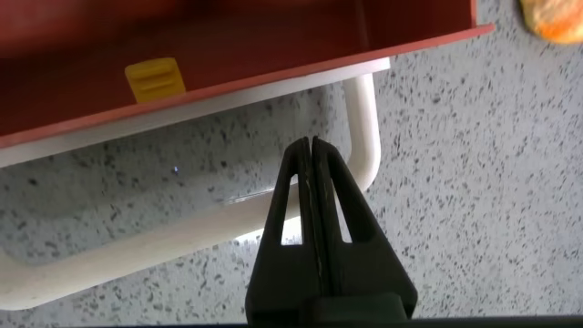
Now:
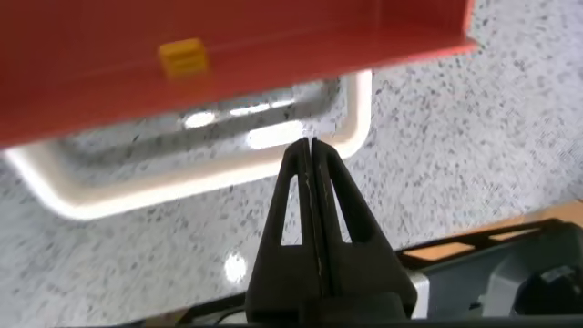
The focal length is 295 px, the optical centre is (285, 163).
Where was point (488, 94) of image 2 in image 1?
[494, 286]
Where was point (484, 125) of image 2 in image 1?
[497, 309]
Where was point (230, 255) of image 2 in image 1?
out of view
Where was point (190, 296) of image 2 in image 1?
out of view
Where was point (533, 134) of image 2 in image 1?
[542, 305]
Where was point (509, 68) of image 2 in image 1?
[506, 265]
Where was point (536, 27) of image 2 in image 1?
[519, 235]
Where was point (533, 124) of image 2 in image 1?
[539, 298]
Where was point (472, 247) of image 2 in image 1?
out of view
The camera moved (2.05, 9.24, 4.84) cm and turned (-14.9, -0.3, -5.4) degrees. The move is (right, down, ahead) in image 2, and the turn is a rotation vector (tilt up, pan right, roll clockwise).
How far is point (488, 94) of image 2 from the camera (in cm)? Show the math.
In image 1: (494, 286)
Lens distortion: small
Corrected for the turn = (494, 286) rotated by (14.9, 0.3, 5.4) degrees = (472, 221)
Shift in y = 221 − 94 = 127 px
Pixels from centre = 221 − 163 = 58 px
Depth = (focal length × move down − pixels from centre × move ahead) / shift = (295 × 9.24 − 58 × 4.84) / 127 = (2725.8 − 280.72) / 127 = 2445.08 / 127 = 19.3 cm
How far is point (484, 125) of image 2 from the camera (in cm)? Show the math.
In image 1: (497, 309)
Lens distortion: small
Corrected for the turn = (497, 309) rotated by (14.9, 0.3, 5.4) degrees = (469, 240)
Shift in y = 240 − 125 = 115 px
Pixels from centre = 240 − 163 = 77 px
Depth = (focal length × move down − pixels from centre × move ahead) / shift = (295 × 9.24 − 77 × 4.84) / 115 = (2725.8 − 372.68) / 115 = 2353.12 / 115 = 20.5 cm
